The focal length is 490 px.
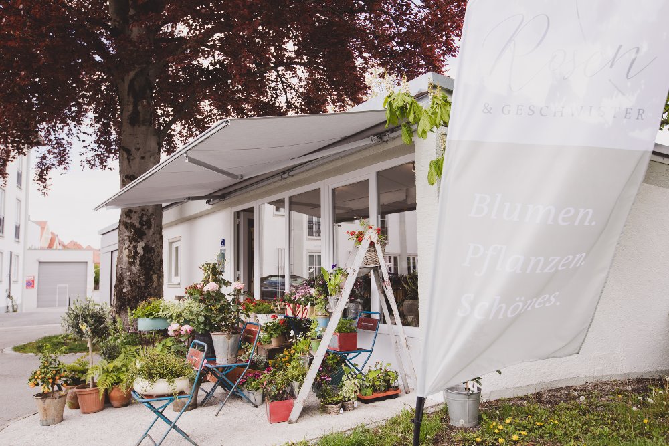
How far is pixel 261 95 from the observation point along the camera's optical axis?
34.6 feet

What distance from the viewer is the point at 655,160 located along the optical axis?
614 cm

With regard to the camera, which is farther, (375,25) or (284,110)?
(284,110)

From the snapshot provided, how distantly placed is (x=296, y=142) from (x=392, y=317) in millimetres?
2127

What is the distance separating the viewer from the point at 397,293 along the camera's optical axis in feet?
17.7

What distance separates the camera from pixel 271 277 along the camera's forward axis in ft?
26.4

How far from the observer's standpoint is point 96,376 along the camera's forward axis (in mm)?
5875

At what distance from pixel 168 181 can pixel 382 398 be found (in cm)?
374

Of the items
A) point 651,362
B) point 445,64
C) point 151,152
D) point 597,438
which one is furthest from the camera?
point 445,64

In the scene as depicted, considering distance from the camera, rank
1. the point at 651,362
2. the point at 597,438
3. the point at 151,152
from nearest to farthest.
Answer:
the point at 597,438
the point at 651,362
the point at 151,152

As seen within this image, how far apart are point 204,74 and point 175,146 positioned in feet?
9.92

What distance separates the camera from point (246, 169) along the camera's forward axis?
621 centimetres

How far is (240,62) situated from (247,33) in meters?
0.53

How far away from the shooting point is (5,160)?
427 inches

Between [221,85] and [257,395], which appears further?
[221,85]

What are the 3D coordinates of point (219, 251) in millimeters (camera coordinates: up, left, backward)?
(-553, 2270, -9695)

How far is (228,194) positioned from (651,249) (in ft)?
21.6

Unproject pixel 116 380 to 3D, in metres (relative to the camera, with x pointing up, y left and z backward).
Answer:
(-1.63, 2.26, -5.12)

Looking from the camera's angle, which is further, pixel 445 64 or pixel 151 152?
pixel 445 64

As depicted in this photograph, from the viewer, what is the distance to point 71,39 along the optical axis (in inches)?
328

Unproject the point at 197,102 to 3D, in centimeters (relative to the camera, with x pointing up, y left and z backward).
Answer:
(244, 279, -1000)

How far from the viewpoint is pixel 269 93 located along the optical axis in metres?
11.3

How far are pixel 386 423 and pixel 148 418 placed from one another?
2.30m
